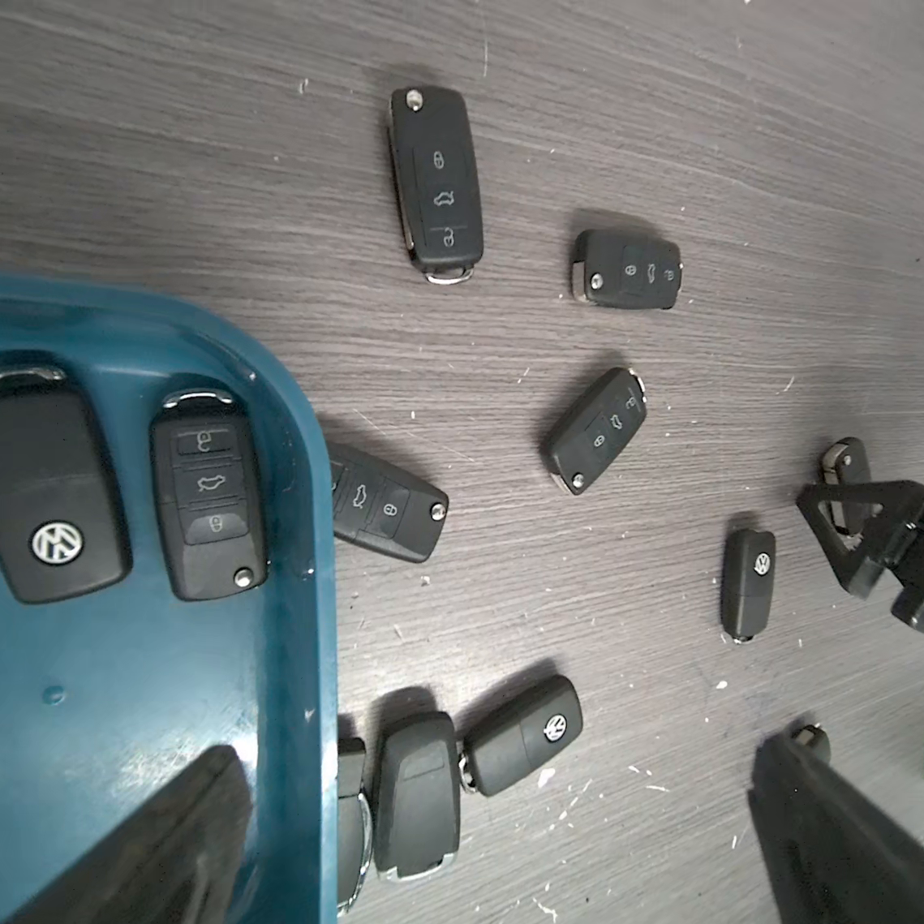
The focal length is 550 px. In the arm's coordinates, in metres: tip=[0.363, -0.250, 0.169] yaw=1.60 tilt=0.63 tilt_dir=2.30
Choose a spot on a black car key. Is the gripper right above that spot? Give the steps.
Black car key: at (45, 484)
Going straight down, the gripper lands at: (316, 572)
Gap right in the picture ≈ -0.084 m
Gap up in the picture ≈ 0.040 m
Picture right, in the arm's axes = (cos(yaw), sin(yaw)) = (cos(1.60), sin(1.60)) = (-0.029, 1.000)
Picture up, in the arm's axes = (-sin(yaw), cos(yaw)) = (-1.000, -0.029)
Move = gap right * picture right + gap up * picture up = -0.084 * (-0.029, 1.000) + 0.040 * (-1.000, -0.029) = (-0.038, -0.085) m
Goal = tip + move = (0.363, -0.250) + (-0.038, -0.085) = (0.325, -0.335) m
Distance to move = sqrt((-0.038)^2 + (-0.085)^2) = 0.093 m
Lined up (within 0.02 m)? 0.093 >= 0.02, so no
